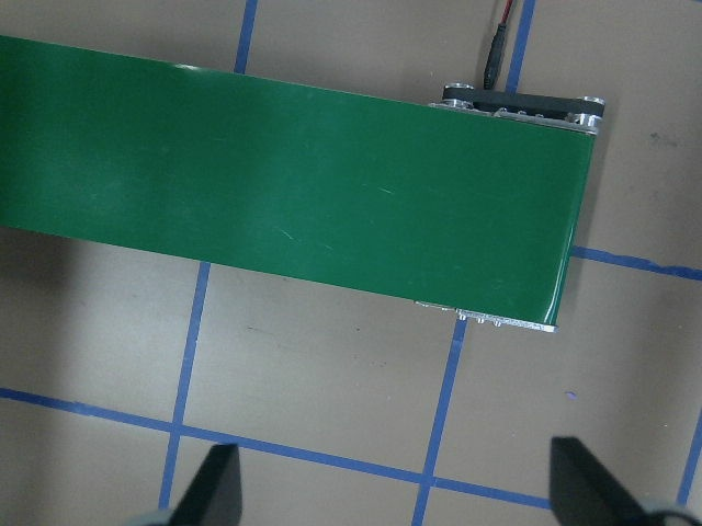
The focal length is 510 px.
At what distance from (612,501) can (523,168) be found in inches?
12.27

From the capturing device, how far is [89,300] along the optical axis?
47.9cm

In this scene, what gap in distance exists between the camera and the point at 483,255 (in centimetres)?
39.4

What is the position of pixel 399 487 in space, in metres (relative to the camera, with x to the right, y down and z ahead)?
(0.042, 0.214, 0.482)

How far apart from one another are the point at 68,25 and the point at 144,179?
187mm

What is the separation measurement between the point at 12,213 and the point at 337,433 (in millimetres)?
336

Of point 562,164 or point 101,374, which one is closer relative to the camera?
point 562,164

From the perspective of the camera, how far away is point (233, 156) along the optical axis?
0.397 m

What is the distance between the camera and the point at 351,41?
45.1cm

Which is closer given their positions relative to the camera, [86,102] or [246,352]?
[86,102]

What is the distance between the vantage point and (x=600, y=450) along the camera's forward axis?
1.550ft

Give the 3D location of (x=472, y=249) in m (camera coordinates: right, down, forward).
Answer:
(0.091, -0.010, 0.394)

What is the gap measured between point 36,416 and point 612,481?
535 mm

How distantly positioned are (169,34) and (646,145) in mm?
438

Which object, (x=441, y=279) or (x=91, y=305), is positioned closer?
(x=441, y=279)

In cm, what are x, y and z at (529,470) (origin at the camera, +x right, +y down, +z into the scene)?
(16.3, 19.6, 47.7)

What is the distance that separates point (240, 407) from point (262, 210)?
200mm

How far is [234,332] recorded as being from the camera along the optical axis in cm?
47.6

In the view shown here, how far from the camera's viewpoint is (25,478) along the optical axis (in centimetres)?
49.7

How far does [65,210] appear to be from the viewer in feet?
1.325

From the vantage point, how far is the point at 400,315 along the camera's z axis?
0.469m
